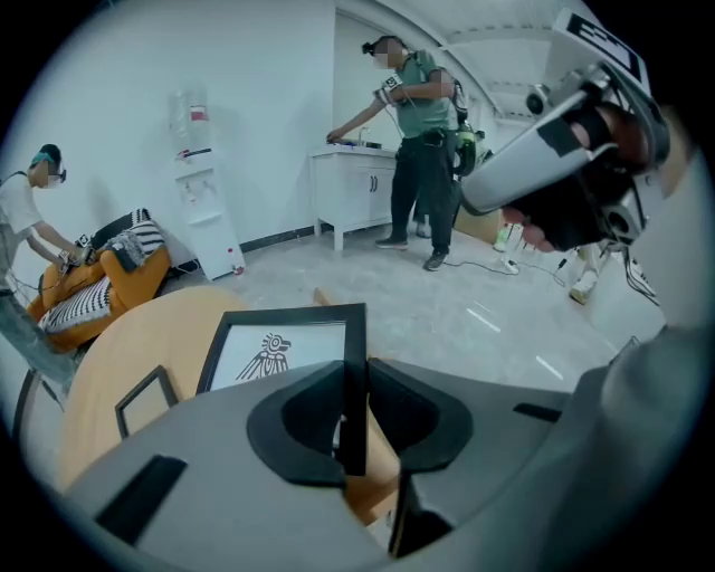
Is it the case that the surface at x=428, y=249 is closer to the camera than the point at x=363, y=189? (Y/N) N
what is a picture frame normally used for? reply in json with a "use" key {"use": "holding and displaying a picture or photo"}
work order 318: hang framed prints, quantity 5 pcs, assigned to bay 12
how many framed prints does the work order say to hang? 5 pcs
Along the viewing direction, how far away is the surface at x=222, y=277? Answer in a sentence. The surface at x=222, y=277 has a depth from the camera of 102.8 cm.
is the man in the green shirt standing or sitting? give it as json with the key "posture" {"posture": "standing"}
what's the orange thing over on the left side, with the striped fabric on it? it's an orange armchair or small sofa.
